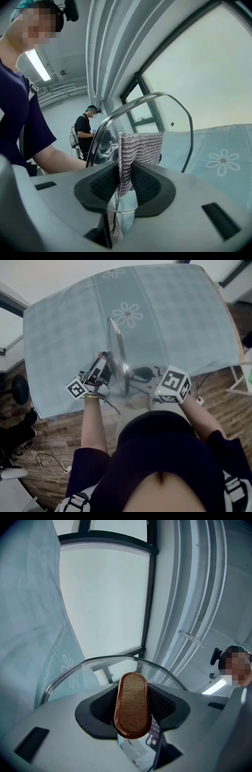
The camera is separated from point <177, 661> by 113.5 cm.
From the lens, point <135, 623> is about 118.5 cm away.
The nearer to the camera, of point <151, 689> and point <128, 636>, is point <151, 689>.
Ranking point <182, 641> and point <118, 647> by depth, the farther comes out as point <118, 647>.
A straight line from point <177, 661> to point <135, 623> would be 101.6 cm long.
